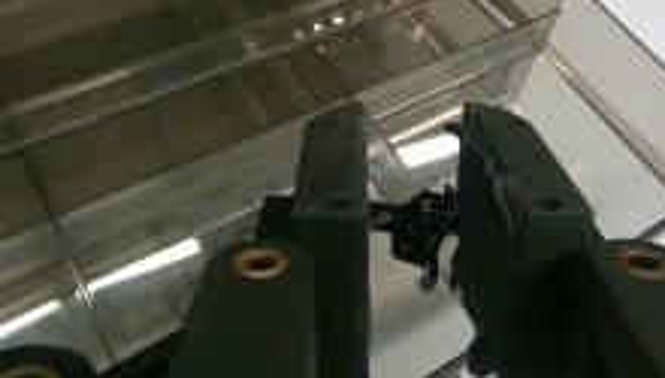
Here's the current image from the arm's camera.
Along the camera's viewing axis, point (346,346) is 84 mm out.
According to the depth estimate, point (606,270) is 72 mm from the camera.
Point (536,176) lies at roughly 84 mm from the camera.
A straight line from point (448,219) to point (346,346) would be 22 mm long.
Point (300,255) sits 76 mm from the camera.
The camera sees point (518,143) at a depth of 93 mm.
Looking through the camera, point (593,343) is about 73 mm away.
